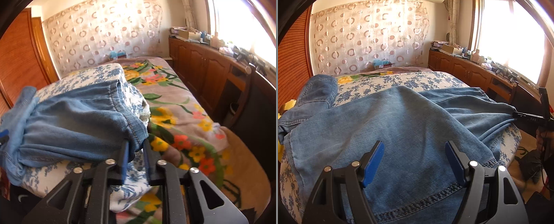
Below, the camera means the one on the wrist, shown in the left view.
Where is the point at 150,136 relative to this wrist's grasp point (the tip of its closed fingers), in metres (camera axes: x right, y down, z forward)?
(0.066, 0.058, 0.318)

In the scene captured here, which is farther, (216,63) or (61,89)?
(216,63)

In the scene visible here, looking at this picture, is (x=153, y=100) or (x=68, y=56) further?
(x=68, y=56)

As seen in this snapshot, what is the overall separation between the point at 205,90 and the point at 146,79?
0.78 m

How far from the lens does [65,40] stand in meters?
1.37

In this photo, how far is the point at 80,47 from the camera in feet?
5.14

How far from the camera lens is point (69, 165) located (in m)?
0.13

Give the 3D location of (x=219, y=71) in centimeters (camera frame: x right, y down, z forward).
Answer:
(82.4, -42.0, 73.6)

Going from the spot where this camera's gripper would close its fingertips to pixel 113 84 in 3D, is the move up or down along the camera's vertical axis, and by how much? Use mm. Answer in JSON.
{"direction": "up", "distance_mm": 110}

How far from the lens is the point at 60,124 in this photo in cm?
18.6

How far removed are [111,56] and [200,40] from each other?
61.85 inches

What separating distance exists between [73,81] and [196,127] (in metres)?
0.56

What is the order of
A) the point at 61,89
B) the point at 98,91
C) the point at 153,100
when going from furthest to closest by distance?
1. the point at 153,100
2. the point at 61,89
3. the point at 98,91

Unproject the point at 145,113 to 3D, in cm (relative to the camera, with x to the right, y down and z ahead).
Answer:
(4.7, -0.3, 48.7)

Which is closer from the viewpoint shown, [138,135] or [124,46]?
[138,135]

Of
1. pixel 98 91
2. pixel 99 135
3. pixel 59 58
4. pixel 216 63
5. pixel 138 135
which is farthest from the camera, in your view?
pixel 59 58

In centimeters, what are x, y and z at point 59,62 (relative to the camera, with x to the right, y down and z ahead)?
(-163.0, -111.0, 166.6)

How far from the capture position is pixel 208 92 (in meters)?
1.01

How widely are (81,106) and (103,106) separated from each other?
0.05m

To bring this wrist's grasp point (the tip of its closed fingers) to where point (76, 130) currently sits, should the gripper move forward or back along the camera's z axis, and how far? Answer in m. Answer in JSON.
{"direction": "forward", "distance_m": 0.032}

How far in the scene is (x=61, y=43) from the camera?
1386 mm

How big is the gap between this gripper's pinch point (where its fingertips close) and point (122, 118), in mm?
35

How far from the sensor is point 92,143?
134 millimetres

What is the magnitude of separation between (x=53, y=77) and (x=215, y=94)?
2766 millimetres

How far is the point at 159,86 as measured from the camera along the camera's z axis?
0.73m

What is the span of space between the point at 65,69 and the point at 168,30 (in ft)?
7.41

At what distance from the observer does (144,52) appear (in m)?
1.80
